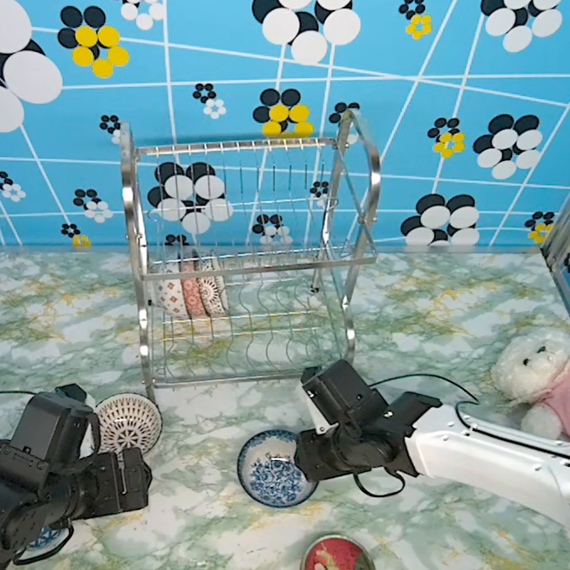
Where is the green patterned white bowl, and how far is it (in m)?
(170, 290), 0.988 m
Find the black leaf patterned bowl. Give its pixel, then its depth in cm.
(195, 307), 100.2 cm
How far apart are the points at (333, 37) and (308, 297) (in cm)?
44.0
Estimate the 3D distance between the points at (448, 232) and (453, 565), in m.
0.658
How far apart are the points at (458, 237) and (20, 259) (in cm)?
87.8
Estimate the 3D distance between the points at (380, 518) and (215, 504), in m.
0.238
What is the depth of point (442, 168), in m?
1.125
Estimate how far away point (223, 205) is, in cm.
113.3
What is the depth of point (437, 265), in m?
1.205
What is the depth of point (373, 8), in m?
0.914
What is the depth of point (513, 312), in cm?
113.4
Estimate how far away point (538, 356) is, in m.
0.953
